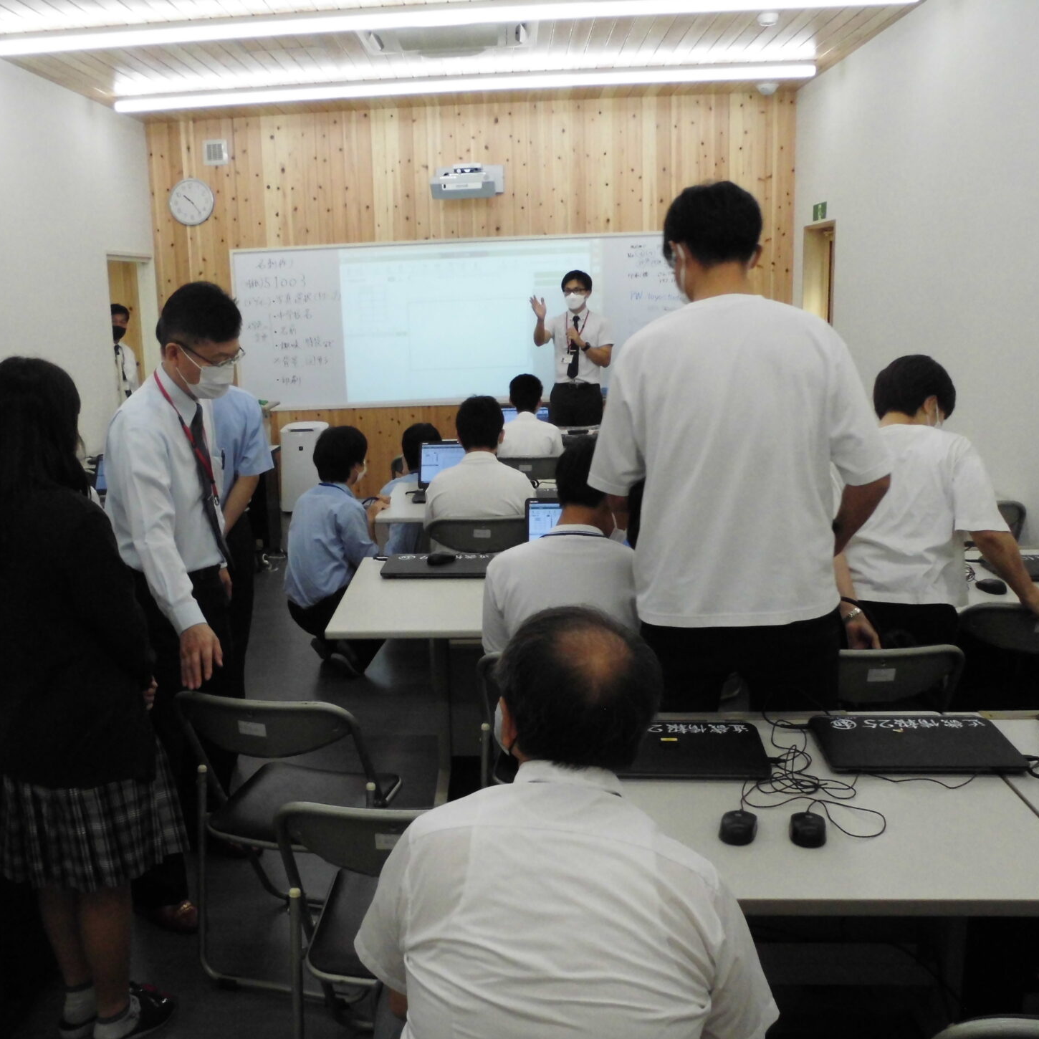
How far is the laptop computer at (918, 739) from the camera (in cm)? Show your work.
Edge pixels: (818, 745), (1012, 745)
Real size ≈ 39.3 cm
Size in pixels = 1012 − 818 = 194 px
Focal length ≈ 1100 px
Depth = focal length × real size ÷ size in pixels = 1100 × 39.3 ÷ 194 = 222.8 cm
